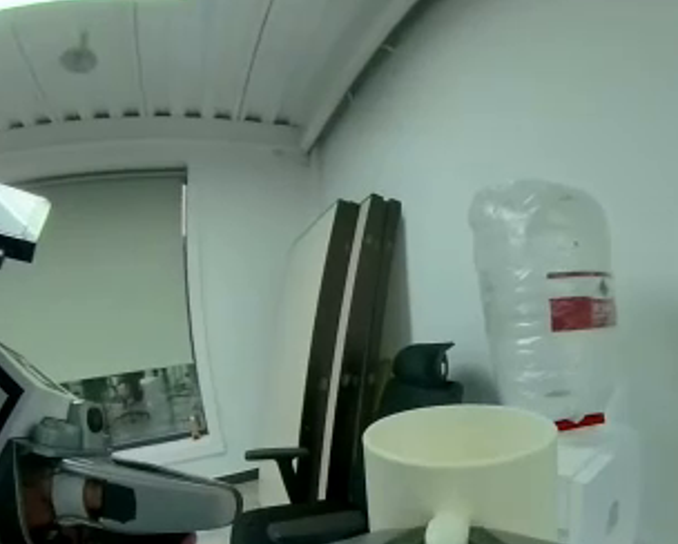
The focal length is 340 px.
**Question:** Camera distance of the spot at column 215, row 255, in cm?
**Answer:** Looks like 255.4 centimetres.

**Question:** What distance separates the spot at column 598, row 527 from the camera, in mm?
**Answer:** It's about 314 millimetres away.

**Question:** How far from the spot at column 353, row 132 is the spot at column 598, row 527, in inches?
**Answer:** They're about 92.3 inches apart.

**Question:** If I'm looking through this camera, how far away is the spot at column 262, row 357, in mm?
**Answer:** I'd estimate 2496 millimetres.

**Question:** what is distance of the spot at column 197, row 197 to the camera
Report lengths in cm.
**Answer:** Somewhere near 258.5 centimetres.

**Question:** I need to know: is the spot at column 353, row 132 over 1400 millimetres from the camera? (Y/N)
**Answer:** Y

